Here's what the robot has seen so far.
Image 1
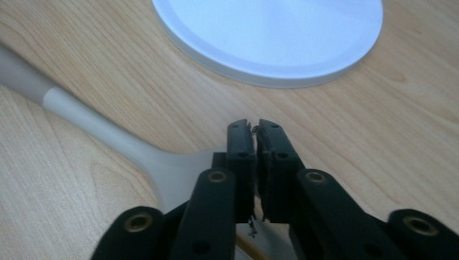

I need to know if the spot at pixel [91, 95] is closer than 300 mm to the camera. Yes.
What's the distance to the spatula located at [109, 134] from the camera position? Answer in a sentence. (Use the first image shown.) The depth is 147 mm.
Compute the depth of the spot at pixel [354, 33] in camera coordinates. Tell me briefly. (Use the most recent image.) Somewhere near 196 mm.
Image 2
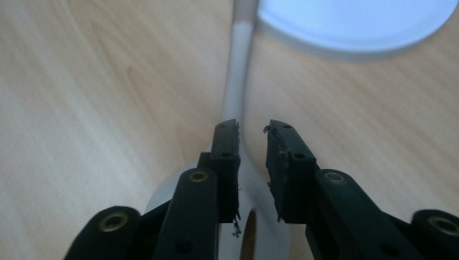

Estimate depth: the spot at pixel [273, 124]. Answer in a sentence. It's about 100 mm away.
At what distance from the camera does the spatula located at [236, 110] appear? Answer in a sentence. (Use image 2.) The spatula located at [236, 110] sits about 158 mm away.
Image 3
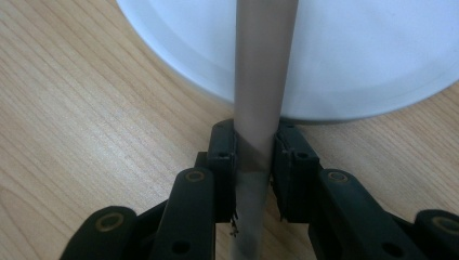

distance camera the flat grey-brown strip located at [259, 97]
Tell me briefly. About 76 mm from the camera.
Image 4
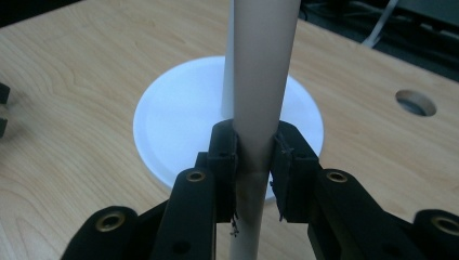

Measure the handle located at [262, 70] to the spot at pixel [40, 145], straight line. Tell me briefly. About 269 mm apart.
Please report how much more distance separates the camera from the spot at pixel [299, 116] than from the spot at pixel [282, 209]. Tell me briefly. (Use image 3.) 25 mm, approximately.
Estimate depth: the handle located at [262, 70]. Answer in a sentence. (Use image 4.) The handle located at [262, 70] sits about 70 mm away.
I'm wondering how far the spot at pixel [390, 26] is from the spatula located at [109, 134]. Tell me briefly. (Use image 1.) Roughly 259 mm in a straight line.
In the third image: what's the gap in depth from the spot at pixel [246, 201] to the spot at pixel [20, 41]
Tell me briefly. by 28 mm
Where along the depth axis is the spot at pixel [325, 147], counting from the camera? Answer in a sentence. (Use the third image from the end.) I'd say 157 mm.
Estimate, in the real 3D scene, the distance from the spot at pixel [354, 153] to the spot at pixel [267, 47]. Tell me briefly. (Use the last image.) Just about 231 mm.
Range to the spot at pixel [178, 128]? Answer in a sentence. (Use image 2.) It's about 156 mm away.
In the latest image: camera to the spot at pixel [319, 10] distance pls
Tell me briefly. Roughly 1742 mm.
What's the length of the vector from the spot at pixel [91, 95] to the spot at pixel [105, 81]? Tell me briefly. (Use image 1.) Best guess: 13 mm.
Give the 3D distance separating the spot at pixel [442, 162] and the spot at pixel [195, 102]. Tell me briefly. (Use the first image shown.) About 184 mm, straight-line.
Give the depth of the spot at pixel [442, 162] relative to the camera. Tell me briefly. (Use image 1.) 169 mm or so.
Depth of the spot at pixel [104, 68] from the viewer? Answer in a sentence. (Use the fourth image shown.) I'd estimate 320 mm.
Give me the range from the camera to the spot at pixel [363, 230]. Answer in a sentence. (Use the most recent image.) The depth is 52 mm.
